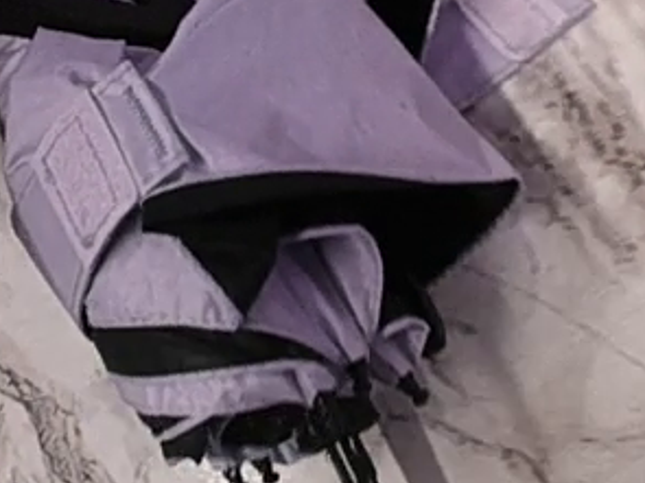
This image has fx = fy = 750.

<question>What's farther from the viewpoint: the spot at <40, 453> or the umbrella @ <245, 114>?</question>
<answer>the spot at <40, 453></answer>
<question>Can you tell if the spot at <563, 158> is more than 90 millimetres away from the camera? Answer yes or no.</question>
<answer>yes</answer>
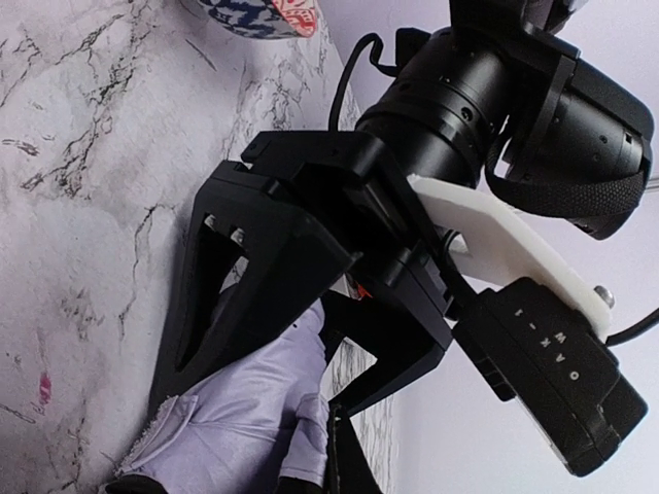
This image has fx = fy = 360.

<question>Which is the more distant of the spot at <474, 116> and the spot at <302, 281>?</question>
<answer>the spot at <474, 116></answer>
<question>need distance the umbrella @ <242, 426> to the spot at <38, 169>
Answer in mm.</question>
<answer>95 millimetres</answer>
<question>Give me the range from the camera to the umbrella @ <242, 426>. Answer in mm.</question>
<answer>82 millimetres</answer>
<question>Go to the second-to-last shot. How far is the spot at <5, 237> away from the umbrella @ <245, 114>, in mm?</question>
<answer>129 millimetres</answer>
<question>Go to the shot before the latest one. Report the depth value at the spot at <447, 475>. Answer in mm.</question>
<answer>176 millimetres</answer>
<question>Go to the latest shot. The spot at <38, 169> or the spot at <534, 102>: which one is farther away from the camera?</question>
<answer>the spot at <534, 102></answer>
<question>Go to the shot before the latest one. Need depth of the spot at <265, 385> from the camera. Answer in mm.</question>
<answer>139 millimetres</answer>
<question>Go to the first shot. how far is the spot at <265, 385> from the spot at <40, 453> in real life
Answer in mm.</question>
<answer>111 millimetres</answer>
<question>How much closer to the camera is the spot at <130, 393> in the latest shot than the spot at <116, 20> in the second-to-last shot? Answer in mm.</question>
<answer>70 millimetres</answer>
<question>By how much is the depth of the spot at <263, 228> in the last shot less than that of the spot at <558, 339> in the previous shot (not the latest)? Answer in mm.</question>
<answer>85 millimetres</answer>
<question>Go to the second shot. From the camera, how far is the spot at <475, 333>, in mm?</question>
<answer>79 millimetres</answer>
